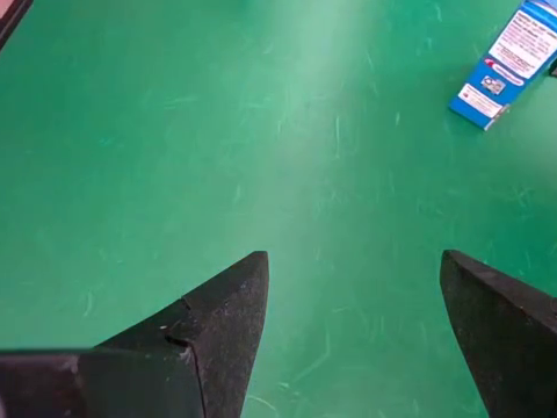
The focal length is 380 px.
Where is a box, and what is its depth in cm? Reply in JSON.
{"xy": [545, 22], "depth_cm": 24.5}
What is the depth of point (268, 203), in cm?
31.1
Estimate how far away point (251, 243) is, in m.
0.298
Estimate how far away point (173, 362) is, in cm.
5.3
